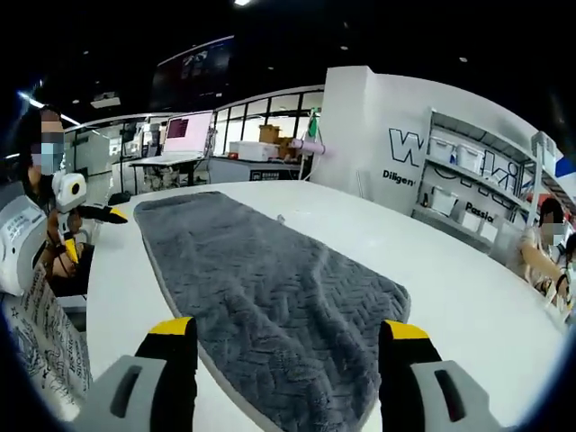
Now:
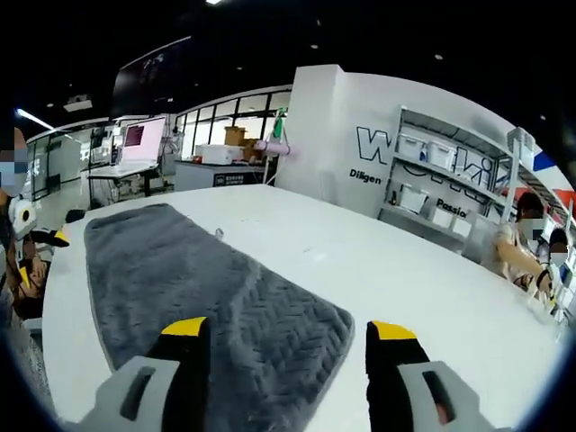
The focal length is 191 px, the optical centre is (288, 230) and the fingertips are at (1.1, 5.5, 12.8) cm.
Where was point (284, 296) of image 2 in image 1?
[353, 271]
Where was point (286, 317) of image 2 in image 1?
[357, 287]
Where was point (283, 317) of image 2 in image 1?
[355, 286]
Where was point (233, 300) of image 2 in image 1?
[313, 271]
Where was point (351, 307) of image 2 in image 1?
[404, 284]
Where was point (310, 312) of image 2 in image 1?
[375, 284]
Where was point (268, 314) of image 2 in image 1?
[343, 284]
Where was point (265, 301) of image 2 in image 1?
[338, 273]
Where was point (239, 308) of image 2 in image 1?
[319, 278]
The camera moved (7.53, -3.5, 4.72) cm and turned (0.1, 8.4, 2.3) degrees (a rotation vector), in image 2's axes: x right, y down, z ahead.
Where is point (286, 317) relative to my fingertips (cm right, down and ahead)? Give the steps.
Same point in image 1: (357, 287)
Lens distortion: too large to triangulate
Depth: about 24.3 cm
Right of the camera: about -0.3 cm
Down from the camera: about 11.9 cm
From the fingertips = (right, down, depth) - fingertips = (-0.3, 11.9, 24.3) - (1.1, 5.5, 12.8) = (-1.4, 6.4, 11.5) cm
Between the fingers? no
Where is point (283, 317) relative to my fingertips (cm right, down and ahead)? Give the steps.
Same point in image 1: (355, 286)
Lens distortion: too large to triangulate
Depth: about 24.2 cm
Right of the camera: about -0.6 cm
Down from the camera: about 11.9 cm
From the fingertips = (right, down, depth) - fingertips = (-0.6, 11.9, 24.2) - (1.1, 5.5, 12.8) = (-1.7, 6.4, 11.4) cm
Between the fingers? no
